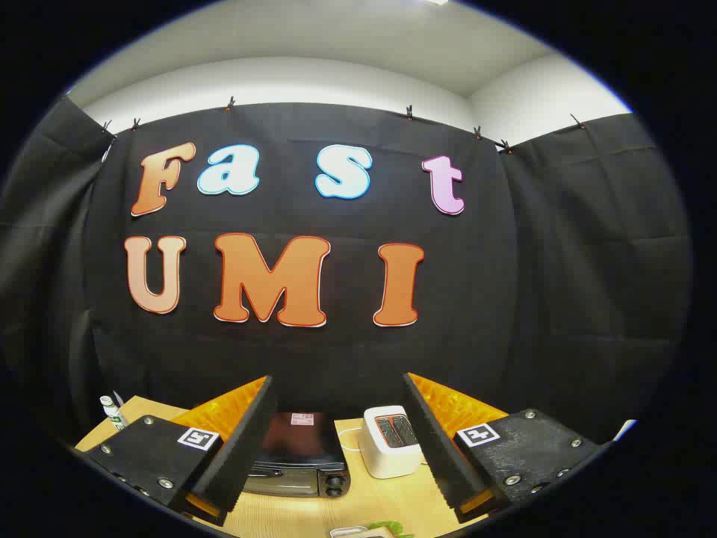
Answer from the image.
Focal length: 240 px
Judging from the image, how far is the point at (511, 270) from the white two-slot toaster at (390, 441)?
~860 mm
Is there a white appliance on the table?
Yes, there is.
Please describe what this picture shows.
A fisheye view shows two gripper fingers in front of a wooden table holding a black appliance and a white appliance, with a black cloth backdrop and colourful letters behind it.
Looking at this photo, what's the depth of the point at (511, 270)?
~887 mm
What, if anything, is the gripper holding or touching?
The gripper is open and is not holding anything.
Could you estimate how far the point at (162, 186) is from the camera?
~616 mm
